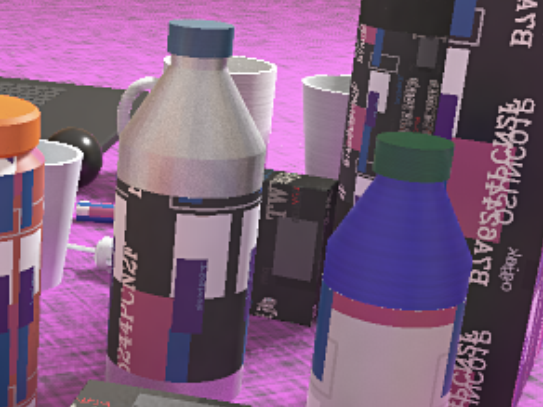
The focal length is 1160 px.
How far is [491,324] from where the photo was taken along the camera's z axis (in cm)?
55.7

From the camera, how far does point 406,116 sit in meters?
0.75

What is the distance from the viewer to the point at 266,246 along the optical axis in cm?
66.6

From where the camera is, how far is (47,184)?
0.66 metres

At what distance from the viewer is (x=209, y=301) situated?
21.09 inches

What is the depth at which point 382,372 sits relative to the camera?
464 millimetres

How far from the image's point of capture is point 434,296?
0.46 meters

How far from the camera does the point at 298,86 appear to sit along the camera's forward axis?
1.43 m

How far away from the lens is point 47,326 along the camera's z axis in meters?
0.63
